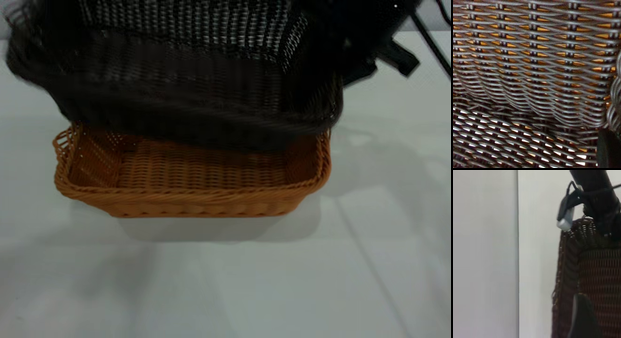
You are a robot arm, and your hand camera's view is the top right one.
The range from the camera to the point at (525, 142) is 8.2 in.
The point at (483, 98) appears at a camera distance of 9.1 in.
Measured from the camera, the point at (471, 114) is 9.2 in away.
